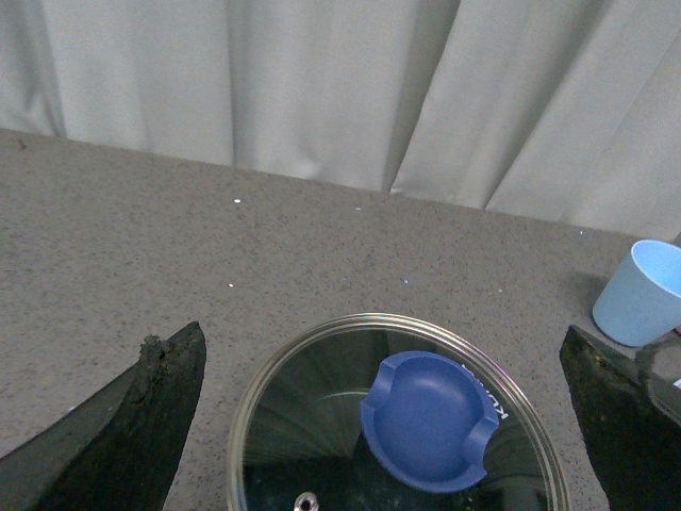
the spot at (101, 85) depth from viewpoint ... 18.2 in
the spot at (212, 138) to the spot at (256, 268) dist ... 7.5 in
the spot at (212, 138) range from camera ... 19.6 in
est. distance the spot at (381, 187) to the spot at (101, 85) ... 13.3 in
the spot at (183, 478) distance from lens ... 10.3 in
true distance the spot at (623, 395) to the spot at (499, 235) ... 17.9 in
